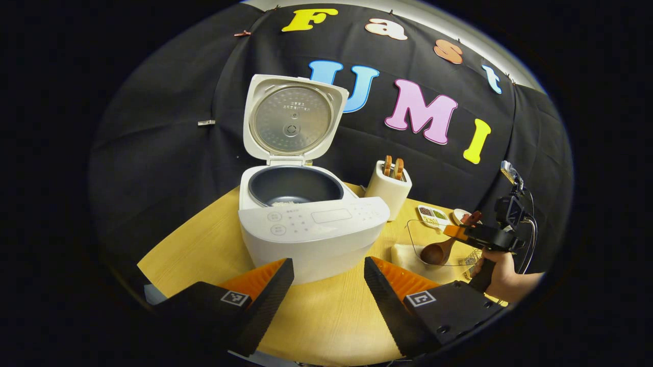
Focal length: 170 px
[request] Depth of the spot at pixel 291,245 from the viewer (millimetres)?
[reply] 163 millimeters
[request] Find the distance between the spot at pixel 282,211 and the camera. In millimetres, please.
[reply] 195 millimeters
[request] Depth of the spot at pixel 384,191 from the viewer (millimetres)?
[reply] 486 millimeters
[request] In this picture, how far from the camera is the spot at pixel 318,76 (millimetres)?
[reply] 601 millimeters
[request] What's the camera depth reading for the spot at pixel 309,111 (millimetres)?
[reply] 357 millimeters
[request] Taking 100 millimeters as the threshold, is the spot at pixel 352,215 beyond it from the camera? (yes/no)
[reply] yes
[request] How far away from the viewer does the spot at pixel 418,183 sit (millimetres)?
[reply] 769 millimeters
[request] How far are the spot at pixel 352,215 and the spot at pixel 418,183 from each other (millimetres)?
[reply] 715 millimeters
